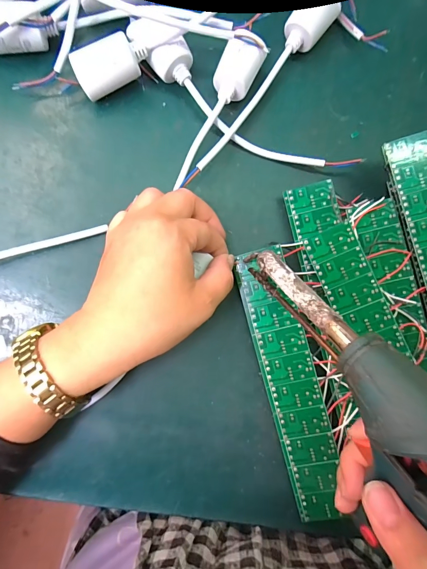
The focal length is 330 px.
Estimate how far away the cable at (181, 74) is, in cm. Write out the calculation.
Endpoints: (130, 19), (343, 166)
True size ≈ 19.8 cm
Size in pixels = √((343 - 130)² + (166 - 19)²) = 259 px
Depth = focal length · true size / size in pixels = 330 · 19.8 / 259 = 25.2 cm
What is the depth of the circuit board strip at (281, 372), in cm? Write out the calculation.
Endpoints: (246, 253), (317, 521)
True size ≈ 20.5 cm
Size in pixels = √((317 - 246)² + (521 - 253)²) = 277 px
Depth = focal length · true size / size in pixels = 330 · 20.5 / 277 = 24.4 cm
